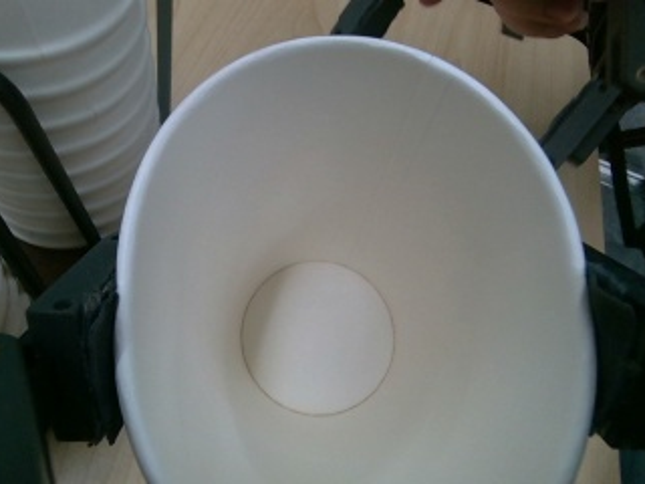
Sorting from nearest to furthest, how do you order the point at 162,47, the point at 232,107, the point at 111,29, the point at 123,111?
the point at 232,107 < the point at 111,29 < the point at 123,111 < the point at 162,47

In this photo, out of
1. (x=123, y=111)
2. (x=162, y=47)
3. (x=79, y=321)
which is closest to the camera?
(x=79, y=321)

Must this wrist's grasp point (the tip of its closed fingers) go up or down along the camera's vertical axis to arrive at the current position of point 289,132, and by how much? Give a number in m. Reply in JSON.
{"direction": "up", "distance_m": 0.026}

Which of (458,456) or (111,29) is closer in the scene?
(458,456)

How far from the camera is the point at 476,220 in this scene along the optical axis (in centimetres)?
9.5

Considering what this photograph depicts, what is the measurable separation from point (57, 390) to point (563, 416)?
0.079 m

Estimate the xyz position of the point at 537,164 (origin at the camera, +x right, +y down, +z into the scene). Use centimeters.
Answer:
(3.9, -1.4, 8.2)

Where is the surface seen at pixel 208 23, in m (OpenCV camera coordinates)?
(-0.087, -0.166, 0.326)

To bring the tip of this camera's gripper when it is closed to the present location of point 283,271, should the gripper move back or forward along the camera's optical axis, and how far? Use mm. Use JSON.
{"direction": "forward", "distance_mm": 48}

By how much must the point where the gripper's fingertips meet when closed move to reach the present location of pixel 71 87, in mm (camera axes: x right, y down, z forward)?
(-81, -51, 20)

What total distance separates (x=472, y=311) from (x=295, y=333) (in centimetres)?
7.2

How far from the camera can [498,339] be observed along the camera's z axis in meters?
0.091

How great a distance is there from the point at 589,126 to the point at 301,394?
126mm

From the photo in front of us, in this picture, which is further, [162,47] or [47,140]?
[162,47]

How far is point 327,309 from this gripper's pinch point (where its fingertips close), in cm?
5.0

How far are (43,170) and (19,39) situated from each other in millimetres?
47

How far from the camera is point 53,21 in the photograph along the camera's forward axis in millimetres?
115

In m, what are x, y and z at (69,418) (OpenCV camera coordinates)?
(-0.038, 0.027, 0.063)

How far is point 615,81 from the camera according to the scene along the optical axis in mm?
145

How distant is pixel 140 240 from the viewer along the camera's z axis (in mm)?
72

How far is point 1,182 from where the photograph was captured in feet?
0.526

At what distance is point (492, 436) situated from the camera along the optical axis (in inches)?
3.23

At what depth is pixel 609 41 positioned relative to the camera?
0.148 metres

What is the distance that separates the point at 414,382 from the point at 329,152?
65 mm

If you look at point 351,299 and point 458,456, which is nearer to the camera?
point 458,456

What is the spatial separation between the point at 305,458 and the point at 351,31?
150 millimetres

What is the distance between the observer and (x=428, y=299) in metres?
0.119
